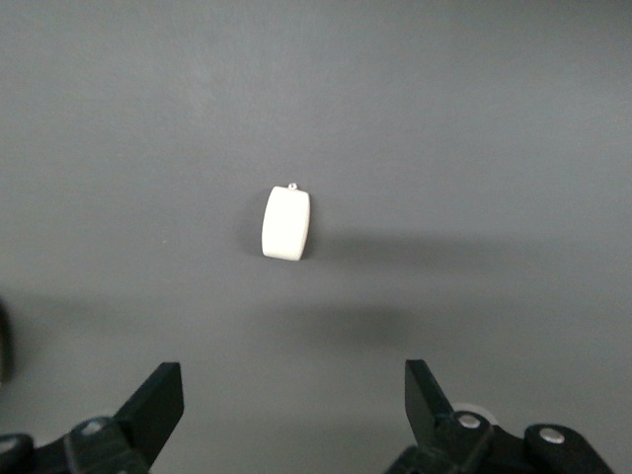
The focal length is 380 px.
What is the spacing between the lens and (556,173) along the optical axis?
35.2 centimetres

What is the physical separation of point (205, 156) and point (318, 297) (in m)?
0.169

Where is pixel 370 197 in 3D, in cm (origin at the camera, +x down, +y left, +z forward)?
(-4.1, -4.8, 35.4)

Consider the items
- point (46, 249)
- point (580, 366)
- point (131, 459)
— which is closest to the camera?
point (131, 459)

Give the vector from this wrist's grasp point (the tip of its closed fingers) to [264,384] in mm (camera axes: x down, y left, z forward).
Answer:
(86, 46, 229)

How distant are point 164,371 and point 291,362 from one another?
261mm

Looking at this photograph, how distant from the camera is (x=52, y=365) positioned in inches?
15.14

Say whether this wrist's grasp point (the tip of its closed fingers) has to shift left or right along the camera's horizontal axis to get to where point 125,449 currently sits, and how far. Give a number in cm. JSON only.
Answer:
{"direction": "left", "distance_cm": 3.7}

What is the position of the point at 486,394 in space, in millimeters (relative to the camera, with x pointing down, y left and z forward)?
(161, -176, 400)

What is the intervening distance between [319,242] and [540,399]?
29.1cm

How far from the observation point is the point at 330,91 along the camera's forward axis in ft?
1.095

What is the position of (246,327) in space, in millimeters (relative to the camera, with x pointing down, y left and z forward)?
(85, 72, 380)

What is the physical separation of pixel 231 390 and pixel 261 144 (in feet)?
0.818

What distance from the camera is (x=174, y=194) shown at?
35.0 cm

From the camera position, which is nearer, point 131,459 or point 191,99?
point 131,459

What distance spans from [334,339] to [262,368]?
0.080 m

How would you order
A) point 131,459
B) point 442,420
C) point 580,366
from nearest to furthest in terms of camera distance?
point 131,459 < point 442,420 < point 580,366

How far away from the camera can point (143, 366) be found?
0.387m

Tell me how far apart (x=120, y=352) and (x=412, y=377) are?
0.344 metres

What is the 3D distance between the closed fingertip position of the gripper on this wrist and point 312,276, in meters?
0.208

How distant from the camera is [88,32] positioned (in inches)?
12.61

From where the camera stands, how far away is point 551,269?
372mm

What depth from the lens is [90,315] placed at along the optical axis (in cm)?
37.4

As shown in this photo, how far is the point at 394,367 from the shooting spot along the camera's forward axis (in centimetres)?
39.2

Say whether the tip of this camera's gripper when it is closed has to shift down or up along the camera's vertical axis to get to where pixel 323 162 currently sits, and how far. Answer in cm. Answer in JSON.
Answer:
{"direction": "up", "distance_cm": 13.4}

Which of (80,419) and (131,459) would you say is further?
(80,419)
